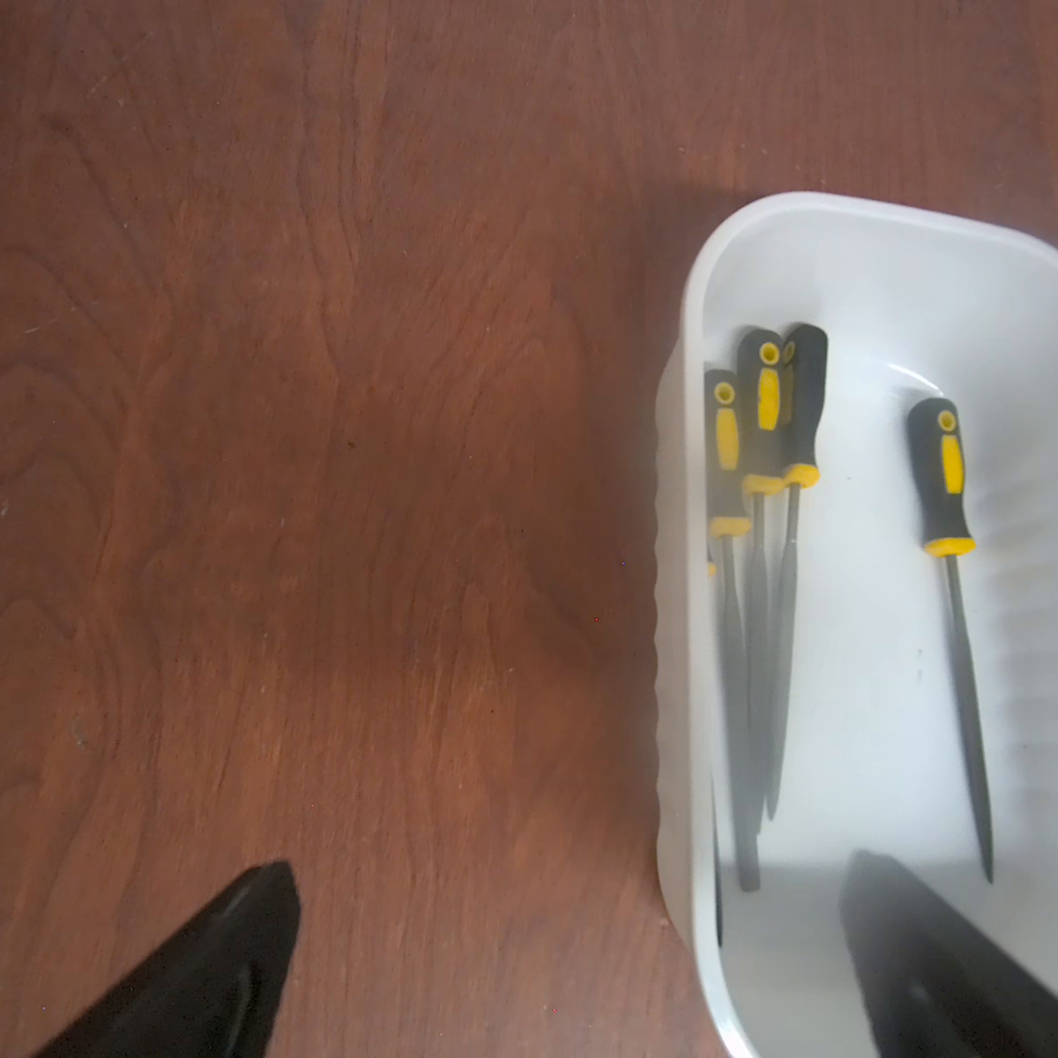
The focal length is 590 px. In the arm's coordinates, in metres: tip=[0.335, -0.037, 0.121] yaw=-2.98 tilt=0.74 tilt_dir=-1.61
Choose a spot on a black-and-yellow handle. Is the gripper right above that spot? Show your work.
Black-and-yellow handle: at (932, 424)
Spot straight below the gripper: (522, 777)
Error right in the image ≈ 0.170 m
Error up in the image ≈ 0.128 m
Image right, in the arm's axes = (cos(yaw), sin(yaw)) = (cos(-2.98), sin(-2.98)) = (-0.987, -0.161)
Image up, in the arm's axes = (-sin(yaw), cos(yaw)) = (0.161, -0.987)
Move = error right · image right + error up · image up = 0.170 · (-0.987, -0.161) + 0.128 · (0.161, -0.987) = (-0.147, -0.154) m
Goal = tip + move = (0.335, -0.037) + (-0.147, -0.154) = (0.188, -0.191) m
Length of the move = √((-0.147)² + (-0.154)²) = 0.213 m
Lined up (within 0.02 m)? 0.213 ≥ 0.02, so no
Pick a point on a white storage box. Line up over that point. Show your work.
White storage box: at (949, 306)
Spot straight below the gripper: (522, 777)
Error right in the image ≈ 0.174 m
Error up in the image ≈ 0.173 m
Image right, in the arm's axes = (cos(yaw), sin(yaw)) = (cos(-2.98), sin(-2.98)) = (-0.987, -0.161)
Image up, in the arm's axes = (-sin(yaw), cos(yaw)) = (0.161, -0.987)
Move = error right · image right + error up · image up = 0.174 · (-0.987, -0.161) + 0.173 · (0.161, -0.987) = (-0.144, -0.199) m
Goal = tip + move = (0.335, -0.037) + (-0.144, -0.199) = (0.191, -0.236) m
Length of the move = √((-0.144)² + (-0.199)²) = 0.246 m
Already lined up (within 0.02 m)? 0.246 ≥ 0.02, so no
